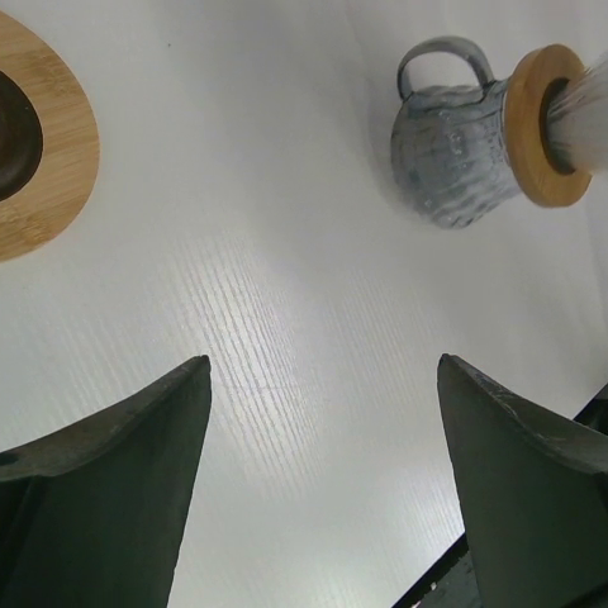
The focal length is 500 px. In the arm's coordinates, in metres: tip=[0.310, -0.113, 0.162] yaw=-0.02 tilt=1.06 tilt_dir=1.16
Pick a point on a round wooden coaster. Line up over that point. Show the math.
Round wooden coaster: at (0, 231)
Where the gripper would land: (174, 353)
Error right in the picture: about -0.083 m
Error up in the picture: about 0.057 m
Picture right, in the arm's axes = (cos(yaw), sin(yaw)) = (cos(-0.02), sin(-0.02)) = (1.000, -0.020)
Picture up, in the arm's axes = (-sin(yaw), cos(yaw)) = (0.020, 1.000)
Move = error right * picture right + error up * picture up = -0.083 * (1.000, -0.020) + 0.057 * (0.020, 1.000) = (-0.082, 0.059) m
Target = tip + move = (0.310, -0.113) + (-0.082, 0.059) = (0.228, -0.054) m
Length of the move = sqrt((-0.082)^2 + 0.059^2) = 0.101 m
Lined up before the move (within 0.02 m)? 0.101 >= 0.02, so no
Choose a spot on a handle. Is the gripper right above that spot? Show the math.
Handle: at (454, 44)
Where the gripper would land: (174, 353)
Error right in the picture: about 0.199 m
Error up in the picture: about 0.229 m
Picture right, in the arm's axes = (cos(yaw), sin(yaw)) = (cos(-0.02), sin(-0.02)) = (1.000, -0.020)
Picture up, in the arm's axes = (-sin(yaw), cos(yaw)) = (0.020, 1.000)
Move = error right * picture right + error up * picture up = 0.199 * (1.000, -0.020) + 0.229 * (0.020, 1.000) = (0.204, 0.225) m
Target = tip + move = (0.310, -0.113) + (0.204, 0.225) = (0.514, 0.112) m
Length of the move = sqrt(0.204^2 + 0.225^2) = 0.304 m
Lined up (within 0.02 m)? 0.304 >= 0.02, so no
